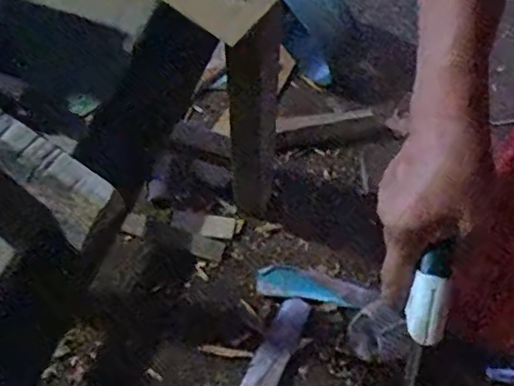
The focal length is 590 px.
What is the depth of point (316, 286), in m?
1.018
